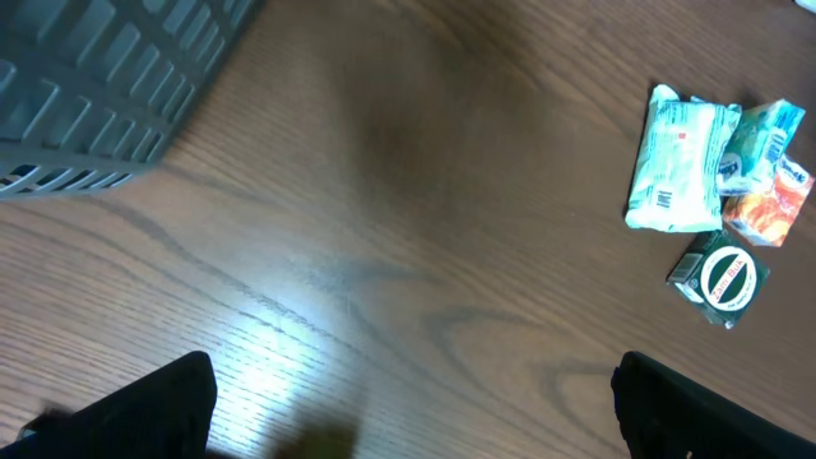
**Question:** To get the tool pointing straight at the teal packet seen at (x=769, y=125), which way do I go and by how much? Answer in m. Round it. Just the number. Positive means right and up.
**Answer:** (0.29, 0.00)

**Question:** Sideways, where's the green packet seen at (x=718, y=274) compared to the fingertips? Answer in m. Round it. Just the number. Count right as positive.
**Answer:** 0.27

**Question:** how far left-right is the chip bag seen at (x=676, y=205) relative to the hand
Answer in m. Round it. Just the number. Use signs: + is right.
**Answer:** 0.22

**Question:** Along the approach direction, how far must the gripper still advance to reach the teal packet seen at (x=769, y=125)? Answer in m. Round it. Just the number.
**Answer:** 0.26

